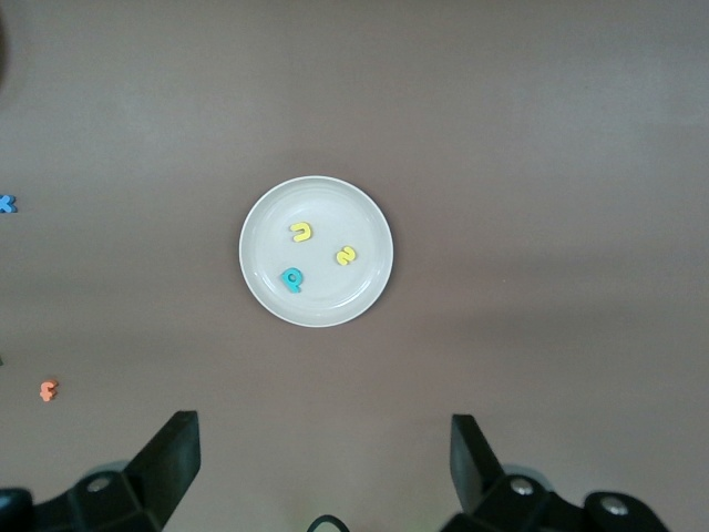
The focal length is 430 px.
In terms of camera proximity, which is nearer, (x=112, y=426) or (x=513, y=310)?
(x=513, y=310)

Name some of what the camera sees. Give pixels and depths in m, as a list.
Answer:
- beige plate (321, 200): 0.557 m

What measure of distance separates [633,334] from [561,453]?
0.679 feet

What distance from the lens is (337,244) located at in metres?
0.57

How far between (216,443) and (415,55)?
60.7cm

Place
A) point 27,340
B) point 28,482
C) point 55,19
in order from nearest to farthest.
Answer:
1. point 55,19
2. point 27,340
3. point 28,482

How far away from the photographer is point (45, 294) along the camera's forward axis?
590 mm

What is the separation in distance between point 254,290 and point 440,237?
257 mm

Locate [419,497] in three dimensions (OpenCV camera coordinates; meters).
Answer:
(0.095, 0.353, 0.655)

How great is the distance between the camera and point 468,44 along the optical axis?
52.4 cm

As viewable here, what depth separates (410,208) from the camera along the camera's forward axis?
0.56 m

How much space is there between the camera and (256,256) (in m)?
0.57

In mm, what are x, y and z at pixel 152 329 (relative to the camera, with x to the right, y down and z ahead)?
(-289, 87, 601)

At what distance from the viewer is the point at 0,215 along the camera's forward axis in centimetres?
56.7

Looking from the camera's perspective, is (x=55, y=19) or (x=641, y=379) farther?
(x=641, y=379)

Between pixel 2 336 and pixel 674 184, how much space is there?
0.94m

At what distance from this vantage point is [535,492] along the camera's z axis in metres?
0.10

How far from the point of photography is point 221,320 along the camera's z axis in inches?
23.57
